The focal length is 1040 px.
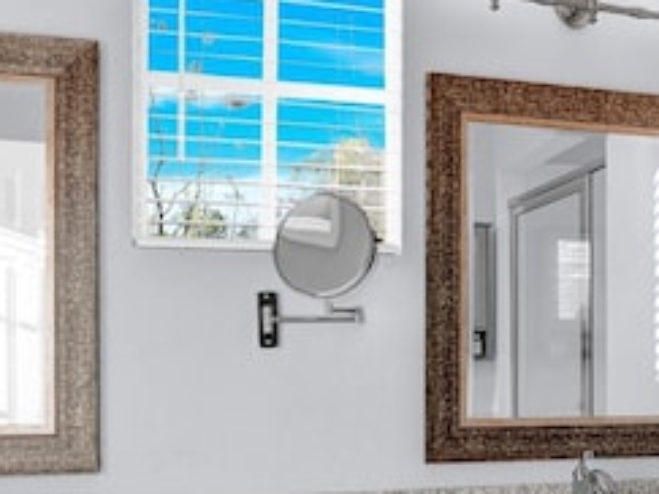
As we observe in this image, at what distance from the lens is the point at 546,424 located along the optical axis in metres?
2.42

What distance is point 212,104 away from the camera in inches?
93.5

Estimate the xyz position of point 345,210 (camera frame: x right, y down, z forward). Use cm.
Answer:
(4, -8, 233)

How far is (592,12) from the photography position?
2.42m

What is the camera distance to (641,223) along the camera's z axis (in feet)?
8.18

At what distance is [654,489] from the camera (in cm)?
243

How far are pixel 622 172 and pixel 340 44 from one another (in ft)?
2.43

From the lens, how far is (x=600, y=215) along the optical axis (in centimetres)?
248

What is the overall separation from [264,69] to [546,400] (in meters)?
1.00

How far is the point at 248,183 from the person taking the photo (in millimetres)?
2372

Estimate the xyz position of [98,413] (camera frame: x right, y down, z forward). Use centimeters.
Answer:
(-47, 35, 228)

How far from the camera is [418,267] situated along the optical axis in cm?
241

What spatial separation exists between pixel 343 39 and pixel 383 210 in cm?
39

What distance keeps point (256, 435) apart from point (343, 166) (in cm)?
63

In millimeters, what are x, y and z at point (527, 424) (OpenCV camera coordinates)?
(467, 421, 2410)

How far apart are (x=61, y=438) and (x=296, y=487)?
0.50 m

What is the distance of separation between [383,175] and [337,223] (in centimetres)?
18

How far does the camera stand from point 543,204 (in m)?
2.46
